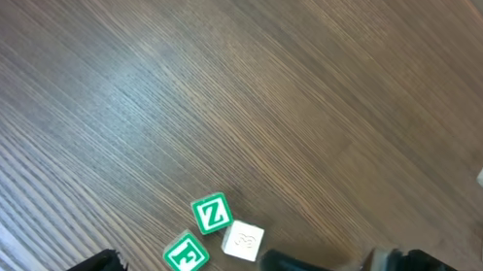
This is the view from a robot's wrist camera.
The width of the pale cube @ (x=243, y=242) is 3cm.
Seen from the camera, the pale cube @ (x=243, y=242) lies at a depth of 28cm.
